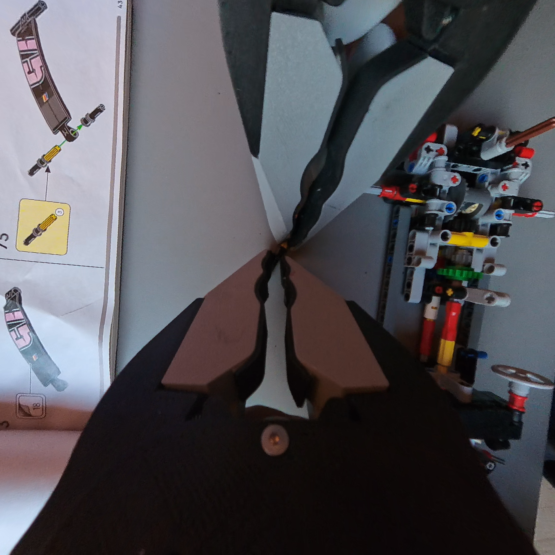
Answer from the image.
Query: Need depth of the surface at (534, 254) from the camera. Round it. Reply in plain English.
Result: From the lens, the surface at (534, 254) is about 7 inches away.
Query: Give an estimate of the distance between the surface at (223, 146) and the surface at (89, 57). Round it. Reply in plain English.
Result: Between the surface at (223, 146) and the surface at (89, 57), the distance is 3 inches.
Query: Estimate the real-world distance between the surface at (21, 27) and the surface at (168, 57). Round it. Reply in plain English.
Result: In the real scene, the surface at (21, 27) and the surface at (168, 57) are separated by 3 inches, point to point.
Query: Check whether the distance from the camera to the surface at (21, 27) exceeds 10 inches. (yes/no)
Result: No
